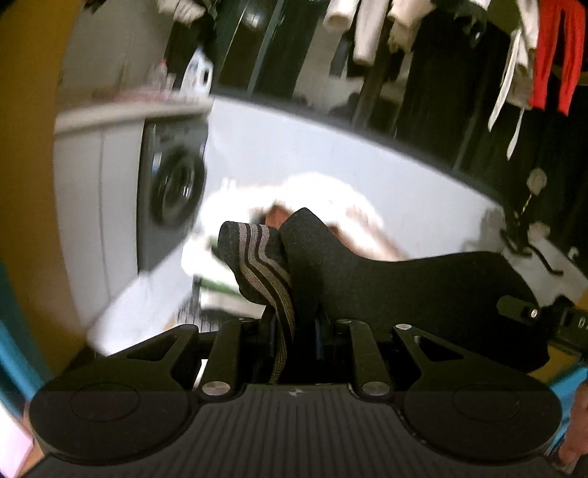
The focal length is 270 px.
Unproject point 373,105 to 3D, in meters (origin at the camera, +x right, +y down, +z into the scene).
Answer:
(0.485, -0.871, 1.522)

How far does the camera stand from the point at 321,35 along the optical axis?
1.408 metres

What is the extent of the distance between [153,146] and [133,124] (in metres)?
0.159

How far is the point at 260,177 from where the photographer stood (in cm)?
169.1

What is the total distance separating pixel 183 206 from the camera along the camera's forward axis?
149.8 centimetres

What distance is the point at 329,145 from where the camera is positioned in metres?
1.565

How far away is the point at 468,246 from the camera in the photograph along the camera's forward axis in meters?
1.638

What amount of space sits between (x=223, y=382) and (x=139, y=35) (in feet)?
5.930

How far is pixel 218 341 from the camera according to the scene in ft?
0.279

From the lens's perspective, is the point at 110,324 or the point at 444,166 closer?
the point at 110,324

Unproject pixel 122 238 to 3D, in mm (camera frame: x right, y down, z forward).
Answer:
(-801, -34, 1104)

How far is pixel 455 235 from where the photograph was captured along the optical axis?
5.354 ft

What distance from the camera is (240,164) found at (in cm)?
167.3

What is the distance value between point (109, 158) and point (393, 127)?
155.1 centimetres

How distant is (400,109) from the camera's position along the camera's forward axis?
58.76 inches

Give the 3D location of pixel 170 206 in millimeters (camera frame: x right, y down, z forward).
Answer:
(-672, -211, 1369)

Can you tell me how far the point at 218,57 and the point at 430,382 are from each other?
2049 mm

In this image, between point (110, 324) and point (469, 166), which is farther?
point (469, 166)

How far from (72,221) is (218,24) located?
5.323 feet

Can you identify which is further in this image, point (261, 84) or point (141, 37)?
point (261, 84)

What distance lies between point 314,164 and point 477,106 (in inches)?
46.38
